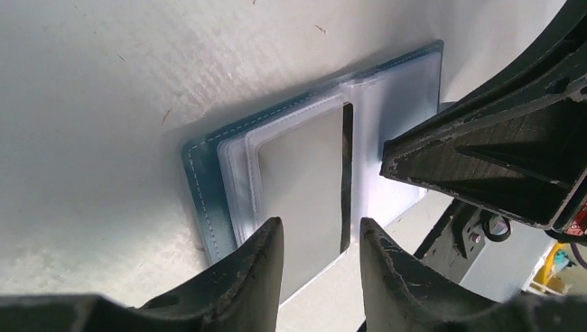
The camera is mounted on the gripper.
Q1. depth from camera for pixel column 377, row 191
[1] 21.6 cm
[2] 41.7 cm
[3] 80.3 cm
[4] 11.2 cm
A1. 1

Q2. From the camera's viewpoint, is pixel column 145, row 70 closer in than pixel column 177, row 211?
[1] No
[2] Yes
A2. 2

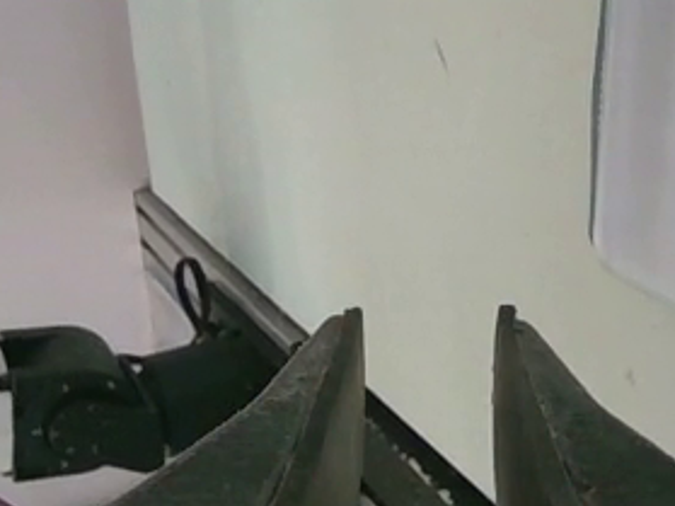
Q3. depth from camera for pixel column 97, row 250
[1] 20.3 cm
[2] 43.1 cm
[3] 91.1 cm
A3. 3

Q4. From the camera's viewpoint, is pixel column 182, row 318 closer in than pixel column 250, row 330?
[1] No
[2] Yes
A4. 1

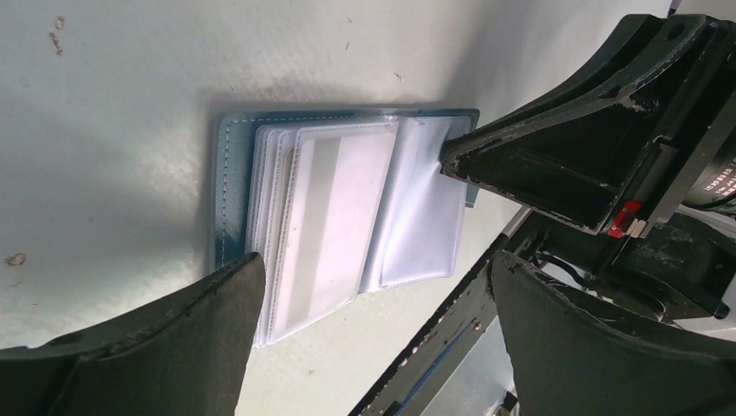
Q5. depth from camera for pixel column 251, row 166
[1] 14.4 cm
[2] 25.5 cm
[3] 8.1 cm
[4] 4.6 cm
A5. 1

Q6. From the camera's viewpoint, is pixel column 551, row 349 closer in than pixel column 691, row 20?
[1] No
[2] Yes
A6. 2

